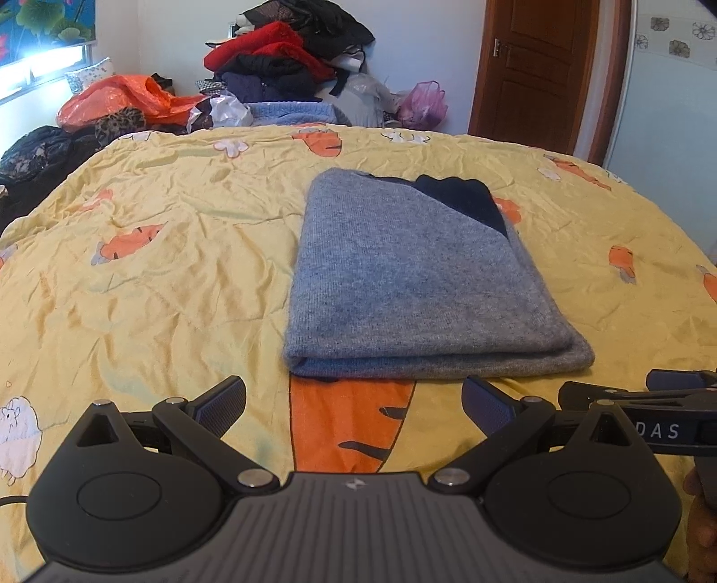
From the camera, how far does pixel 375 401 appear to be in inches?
7.41

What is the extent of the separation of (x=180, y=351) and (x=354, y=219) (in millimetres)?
162

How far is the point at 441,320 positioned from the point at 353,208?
0.118 m

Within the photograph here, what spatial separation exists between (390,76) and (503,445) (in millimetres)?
2458

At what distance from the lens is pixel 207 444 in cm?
7.1

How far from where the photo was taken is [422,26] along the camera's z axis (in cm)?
167.9

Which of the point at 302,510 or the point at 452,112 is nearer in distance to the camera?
the point at 302,510

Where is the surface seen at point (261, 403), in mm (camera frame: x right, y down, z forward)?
(-54, 60, 181)

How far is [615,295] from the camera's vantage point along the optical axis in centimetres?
27.6

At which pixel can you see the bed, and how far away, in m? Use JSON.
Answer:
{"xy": [157, 269], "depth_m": 0.260}

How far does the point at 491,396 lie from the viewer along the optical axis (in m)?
0.111

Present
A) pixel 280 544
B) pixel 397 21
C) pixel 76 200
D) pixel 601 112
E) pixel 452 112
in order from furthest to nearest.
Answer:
pixel 452 112
pixel 397 21
pixel 601 112
pixel 76 200
pixel 280 544

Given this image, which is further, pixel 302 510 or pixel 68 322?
pixel 68 322

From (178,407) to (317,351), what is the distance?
10.4 centimetres

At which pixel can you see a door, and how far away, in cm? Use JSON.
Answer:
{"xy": [533, 67], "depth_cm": 172.5}

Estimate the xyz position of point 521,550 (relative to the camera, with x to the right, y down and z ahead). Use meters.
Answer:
(0.027, 0.041, 0.038)

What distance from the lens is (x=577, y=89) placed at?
68.67 inches

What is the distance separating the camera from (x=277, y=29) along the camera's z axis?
1.224m

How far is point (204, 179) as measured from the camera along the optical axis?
0.404m

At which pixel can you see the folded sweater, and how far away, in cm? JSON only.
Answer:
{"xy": [417, 278], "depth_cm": 23.2}
